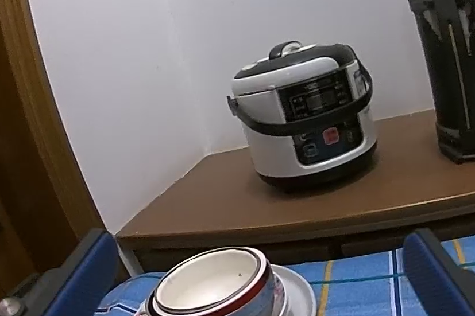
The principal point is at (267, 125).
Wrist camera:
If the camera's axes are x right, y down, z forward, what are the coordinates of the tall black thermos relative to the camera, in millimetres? (253, -104, 389)
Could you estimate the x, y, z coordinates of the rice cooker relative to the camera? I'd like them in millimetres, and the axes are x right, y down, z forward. (68, -18, 476)
